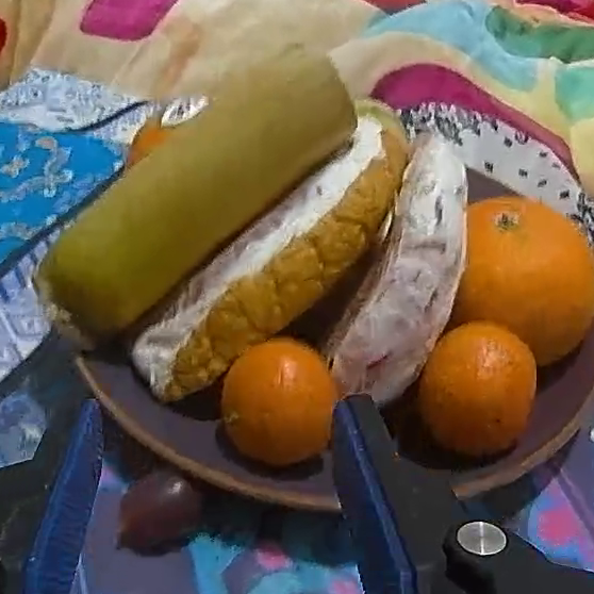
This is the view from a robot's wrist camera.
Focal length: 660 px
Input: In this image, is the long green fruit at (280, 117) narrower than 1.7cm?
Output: no
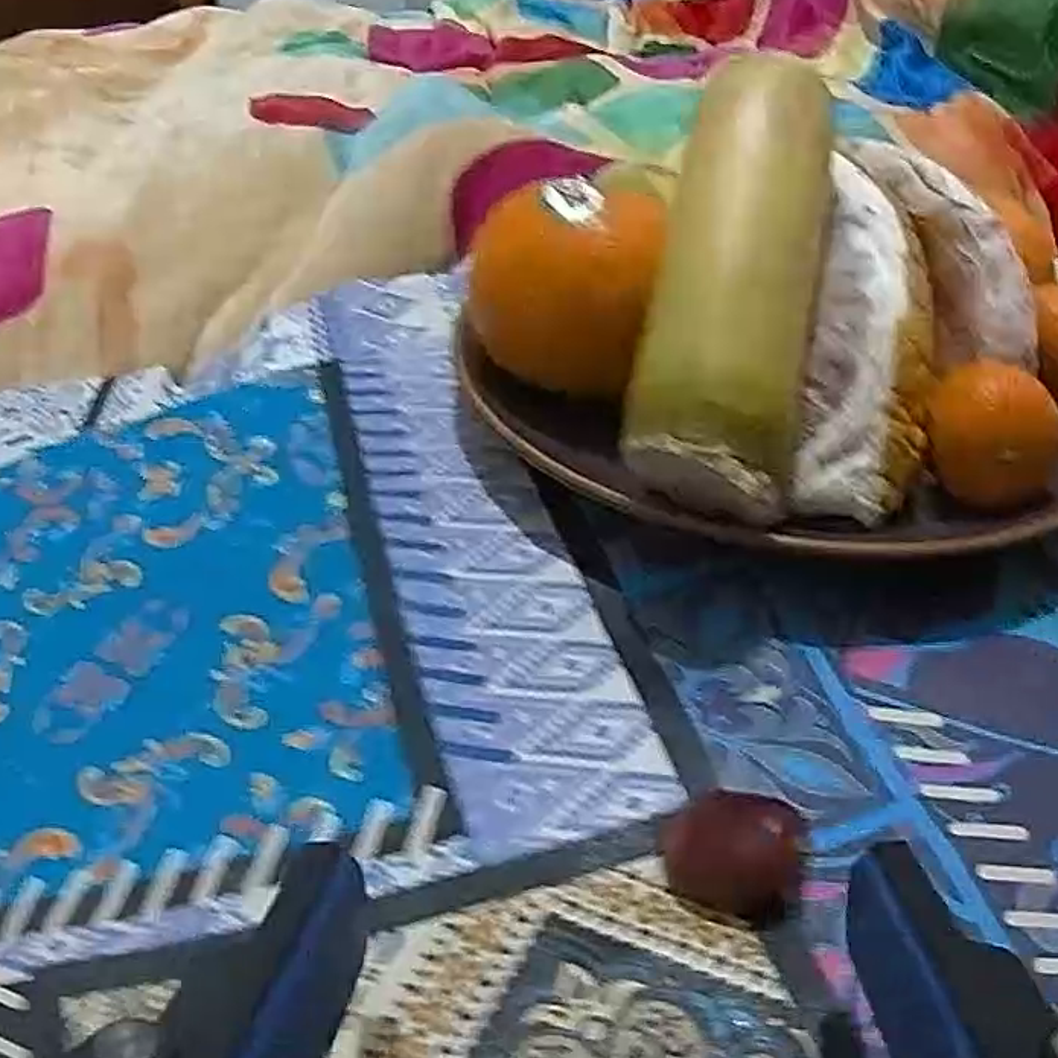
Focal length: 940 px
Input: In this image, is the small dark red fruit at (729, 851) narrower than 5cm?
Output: yes
